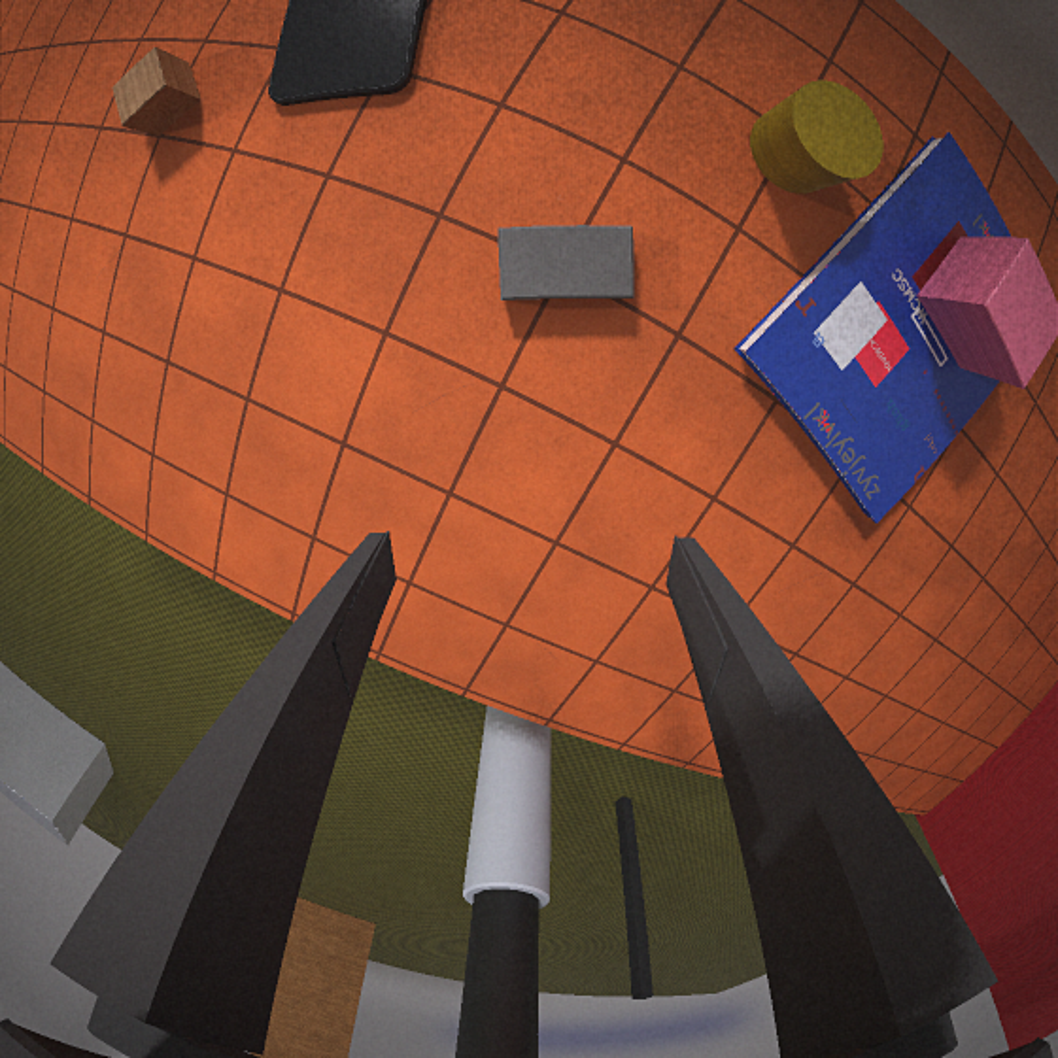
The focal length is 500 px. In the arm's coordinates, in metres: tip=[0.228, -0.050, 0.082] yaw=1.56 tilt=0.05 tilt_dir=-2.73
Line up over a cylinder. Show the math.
Cylinder: at (817, 138)
Going straight down, the gripper lands at: (538, 430)
Gap right in the picture ≈ 0.103 m
Gap up in the picture ≈ 0.136 m
Picture right, in the arm's axes = (cos(yaw), sin(yaw)) = (cos(1.56), sin(1.56)) = (0.011, 1.000)
Picture up, in the arm's axes = (-sin(yaw), cos(yaw)) = (-1.000, 0.011)
Move = gap right * picture right + gap up * picture up = 0.103 * (0.011, 1.000) + 0.136 * (-1.000, 0.011) = (-0.135, 0.104) m
Target = tip + move = (0.228, -0.050) + (-0.135, 0.104) = (0.093, 0.054) m
Distance to move = sqrt((-0.135)^2 + 0.104^2) = 0.170 m
Lined up before moving (within 0.02 m)? 0.170 >= 0.02, so no
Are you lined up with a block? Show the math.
Block: at (565, 261)
Going straight down, the gripper lands at: (538, 430)
Gap right in the picture ≈ 0.010 m
Gap up in the picture ≈ 0.075 m
Picture right, in the arm's axes = (cos(yaw), sin(yaw)) = (cos(1.56), sin(1.56)) = (0.011, 1.000)
Picture up, in the arm's axes = (-sin(yaw), cos(yaw)) = (-1.000, 0.011)
Move = gap right * picture right + gap up * picture up = 0.010 * (0.011, 1.000) + 0.075 * (-1.000, 0.011) = (-0.075, 0.011) m
Target = tip + move = (0.228, -0.050) + (-0.075, 0.011) = (0.153, -0.039) m
Distance to move = sqrt((-0.075)^2 + 0.011^2) = 0.076 m
Lined up (within 0.02 m)? 0.076 >= 0.02, so no
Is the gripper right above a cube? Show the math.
Cube: at (163, 104)
Going straight down, the gripper lands at: (538, 430)
Gap right in the picture ≈ -0.183 m
Gap up in the picture ≈ 0.182 m
Picture right, in the arm's axes = (cos(yaw), sin(yaw)) = (cos(1.56), sin(1.56)) = (0.011, 1.000)
Picture up, in the arm's axes = (-sin(yaw), cos(yaw)) = (-1.000, 0.011)
Move = gap right * picture right + gap up * picture up = -0.183 * (0.011, 1.000) + 0.182 * (-1.000, 0.011) = (-0.184, -0.181) m
Target = tip + move = (0.228, -0.050) + (-0.184, -0.181) = (0.044, -0.231) m
Distance to move = sqrt((-0.184)^2 + (-0.181)^2) = 0.258 m
Lined up (within 0.02 m)? 0.258 >= 0.02, so no
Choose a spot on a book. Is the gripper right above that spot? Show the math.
Book: at (879, 333)
Going straight down, the gripper lands at: (538, 430)
Gap right in the picture ≈ 0.159 m
Gap up in the picture ≈ 0.064 m
Picture right, in the arm's axes = (cos(yaw), sin(yaw)) = (cos(1.56), sin(1.56)) = (0.011, 1.000)
Picture up, in the arm's axes = (-sin(yaw), cos(yaw)) = (-1.000, 0.011)
Move = gap right * picture right + gap up * picture up = 0.159 * (0.011, 1.000) + 0.064 * (-1.000, 0.011) = (-0.062, 0.160) m
Target = tip + move = (0.228, -0.050) + (-0.062, 0.160) = (0.166, 0.110) m
Distance to move = sqrt((-0.062)^2 + 0.160^2) = 0.172 m
Lined up (within 0.02 m)? 0.172 >= 0.02, so no
